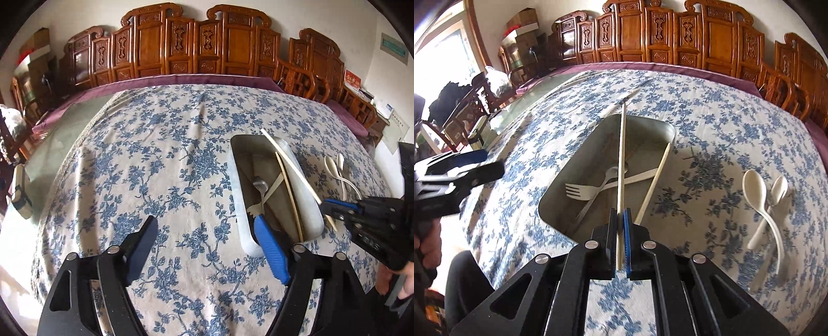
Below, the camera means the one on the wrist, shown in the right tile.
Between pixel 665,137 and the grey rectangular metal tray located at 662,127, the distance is 1.9 cm.
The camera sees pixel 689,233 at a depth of 18.2 cm.
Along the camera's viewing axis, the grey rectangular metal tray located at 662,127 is 24.0 cm out.
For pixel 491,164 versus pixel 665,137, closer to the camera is pixel 491,164.
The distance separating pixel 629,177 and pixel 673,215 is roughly 8.3 cm.
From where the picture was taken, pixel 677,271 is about 5.4 cm away.
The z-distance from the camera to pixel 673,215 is 20.1 cm.
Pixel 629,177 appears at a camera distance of 23.3 cm.
